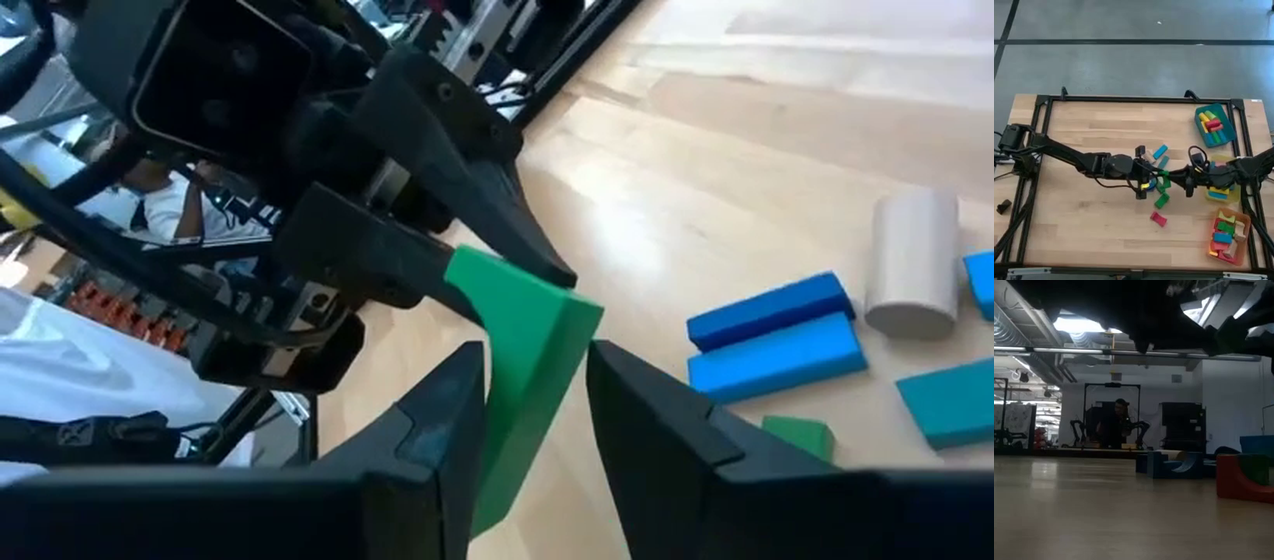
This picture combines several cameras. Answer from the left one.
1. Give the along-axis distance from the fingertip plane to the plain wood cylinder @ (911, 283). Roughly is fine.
Around 9 centimeters
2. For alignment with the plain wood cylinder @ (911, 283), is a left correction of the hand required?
No
